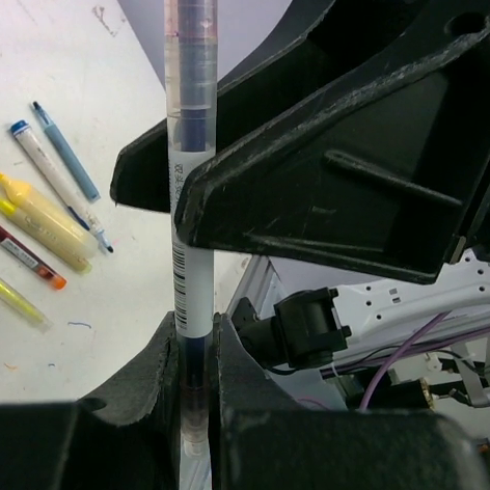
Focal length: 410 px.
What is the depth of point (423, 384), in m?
0.895
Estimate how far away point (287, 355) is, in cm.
47.6
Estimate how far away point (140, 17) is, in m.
0.678
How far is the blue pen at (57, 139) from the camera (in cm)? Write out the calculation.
Physical span ≈ 10.6 cm
Edge pixels: (33, 102), (96, 200)
Span in pixels = √((96 - 33)² + (200 - 102)²) = 117 px
Depth = focal length · physical span / span in pixels = 410 · 10.6 / 117 = 37.1 cm
